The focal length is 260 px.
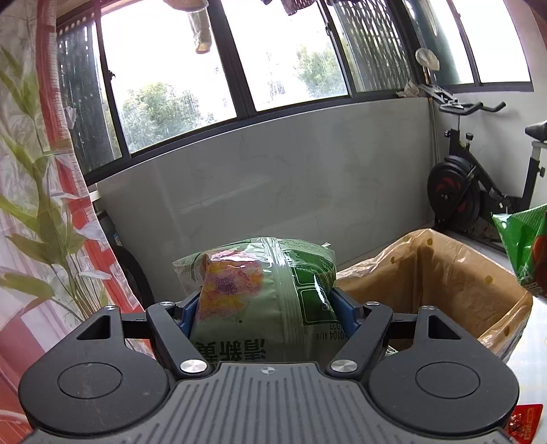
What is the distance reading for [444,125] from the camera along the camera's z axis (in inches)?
55.00

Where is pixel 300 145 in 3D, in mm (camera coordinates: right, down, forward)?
(178, -471, 1345)

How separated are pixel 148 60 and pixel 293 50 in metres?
0.877

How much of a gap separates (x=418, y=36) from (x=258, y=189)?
72.35 inches

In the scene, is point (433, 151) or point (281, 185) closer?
point (281, 185)

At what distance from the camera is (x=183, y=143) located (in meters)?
1.276

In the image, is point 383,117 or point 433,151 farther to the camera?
point 433,151

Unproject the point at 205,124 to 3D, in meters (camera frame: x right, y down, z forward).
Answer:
(-0.355, -0.607, 1.333)

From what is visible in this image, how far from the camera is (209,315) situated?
0.109m

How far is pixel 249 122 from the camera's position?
1.338 m

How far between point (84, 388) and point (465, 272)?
13.39 inches

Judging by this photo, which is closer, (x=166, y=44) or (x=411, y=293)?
(x=411, y=293)

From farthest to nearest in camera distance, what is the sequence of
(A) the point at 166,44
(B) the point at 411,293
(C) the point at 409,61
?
(C) the point at 409,61, (A) the point at 166,44, (B) the point at 411,293

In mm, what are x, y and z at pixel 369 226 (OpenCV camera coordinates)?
(677, -29, 1622)

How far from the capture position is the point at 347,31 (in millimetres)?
1376

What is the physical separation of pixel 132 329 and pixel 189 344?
34 millimetres

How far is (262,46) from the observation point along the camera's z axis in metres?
1.256

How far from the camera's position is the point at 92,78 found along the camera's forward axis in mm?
1066

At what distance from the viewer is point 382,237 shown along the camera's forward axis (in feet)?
5.512

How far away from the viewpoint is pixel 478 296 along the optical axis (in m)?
0.214

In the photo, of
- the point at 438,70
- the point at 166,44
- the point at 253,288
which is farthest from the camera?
the point at 438,70

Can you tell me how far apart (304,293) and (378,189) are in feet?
5.358

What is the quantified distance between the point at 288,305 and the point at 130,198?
4.322 ft
